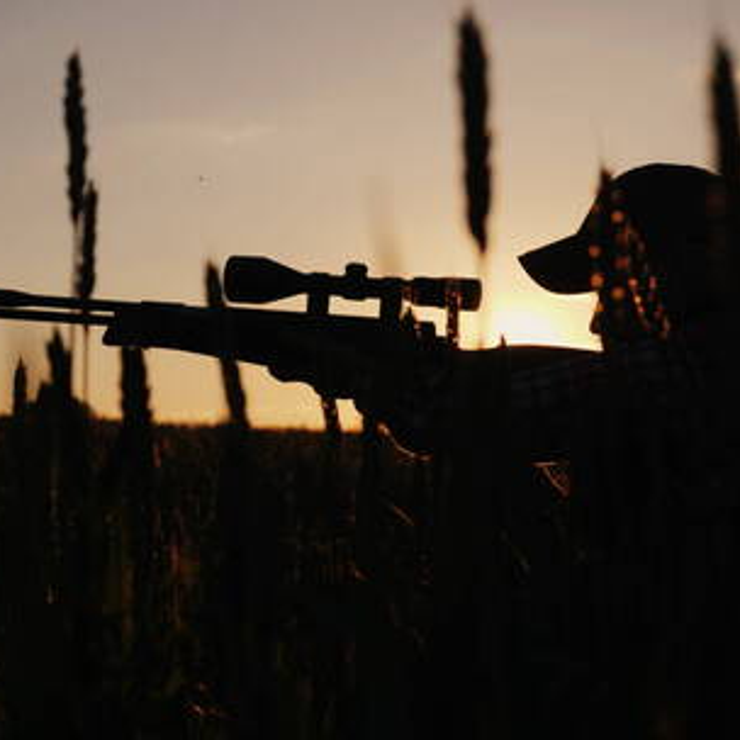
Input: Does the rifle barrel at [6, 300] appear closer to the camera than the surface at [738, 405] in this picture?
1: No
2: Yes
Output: 1
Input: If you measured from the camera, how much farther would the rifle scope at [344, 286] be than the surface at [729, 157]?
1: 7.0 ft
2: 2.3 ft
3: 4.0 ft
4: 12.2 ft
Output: 3
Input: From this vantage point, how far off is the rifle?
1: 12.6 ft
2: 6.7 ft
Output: 2
